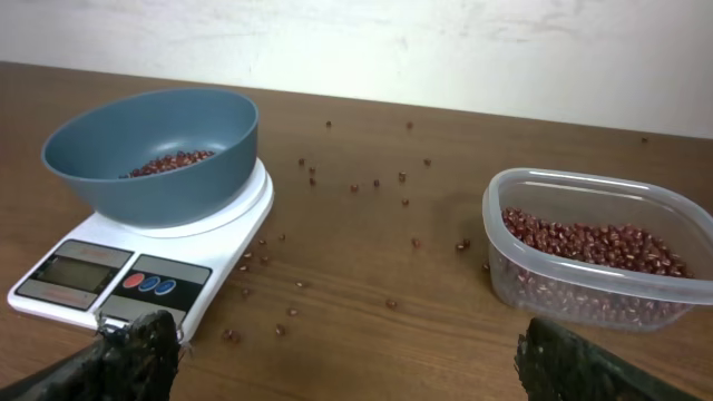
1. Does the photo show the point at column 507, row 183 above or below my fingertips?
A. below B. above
B. above
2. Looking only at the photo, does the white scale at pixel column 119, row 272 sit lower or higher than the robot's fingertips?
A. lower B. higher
B. higher
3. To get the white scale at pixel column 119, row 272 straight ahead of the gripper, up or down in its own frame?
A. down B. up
A. down
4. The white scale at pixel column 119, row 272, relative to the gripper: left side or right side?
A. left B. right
A. left
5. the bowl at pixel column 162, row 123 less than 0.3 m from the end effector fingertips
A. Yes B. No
B. No
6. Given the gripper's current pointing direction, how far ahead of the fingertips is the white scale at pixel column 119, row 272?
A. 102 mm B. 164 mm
B. 164 mm
